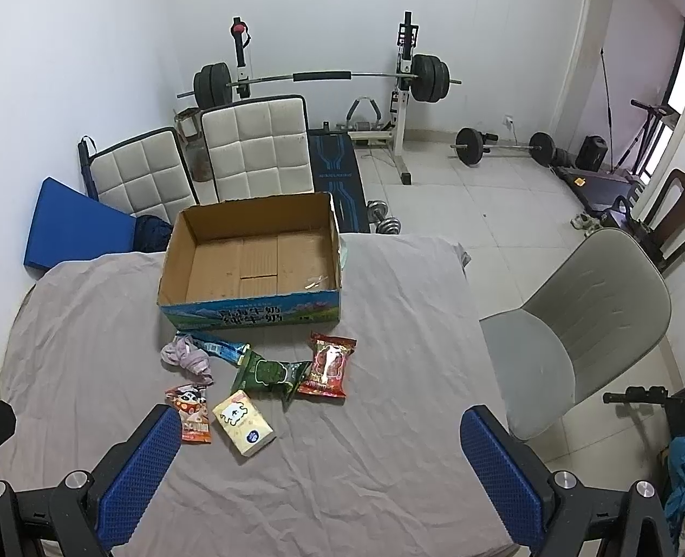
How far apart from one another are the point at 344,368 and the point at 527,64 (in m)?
2.69

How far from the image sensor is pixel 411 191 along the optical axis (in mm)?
2056

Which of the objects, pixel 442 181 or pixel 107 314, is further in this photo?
pixel 442 181

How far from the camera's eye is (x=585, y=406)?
1211 millimetres

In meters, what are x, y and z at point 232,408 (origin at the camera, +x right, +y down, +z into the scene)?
(-0.177, 0.207, 0.483)

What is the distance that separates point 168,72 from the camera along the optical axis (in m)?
1.63

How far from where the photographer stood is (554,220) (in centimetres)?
200.7

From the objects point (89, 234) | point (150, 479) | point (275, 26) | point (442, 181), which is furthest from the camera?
point (442, 181)

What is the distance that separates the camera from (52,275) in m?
0.65

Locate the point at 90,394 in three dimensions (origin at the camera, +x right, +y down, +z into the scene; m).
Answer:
(-0.515, 0.228, 0.502)

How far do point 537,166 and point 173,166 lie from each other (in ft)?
9.12

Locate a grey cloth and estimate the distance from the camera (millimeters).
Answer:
(378, 432), 506 millimeters

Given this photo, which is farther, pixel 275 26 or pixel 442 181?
pixel 442 181

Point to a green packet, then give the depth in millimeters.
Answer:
(269, 375), 524 millimeters

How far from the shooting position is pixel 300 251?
73.2 centimetres

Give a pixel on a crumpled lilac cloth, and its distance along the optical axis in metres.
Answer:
[188,358], 0.534 metres

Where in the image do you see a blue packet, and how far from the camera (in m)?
(221, 349), 0.585 m

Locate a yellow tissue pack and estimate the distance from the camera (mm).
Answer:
(245, 422), 468 mm

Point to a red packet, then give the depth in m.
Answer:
(330,368), 0.556 m

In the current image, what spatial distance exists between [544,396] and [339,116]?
2151mm

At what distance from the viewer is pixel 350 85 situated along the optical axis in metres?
2.03

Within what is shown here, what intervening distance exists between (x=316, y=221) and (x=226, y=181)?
0.72m

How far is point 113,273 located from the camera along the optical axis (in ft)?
2.26
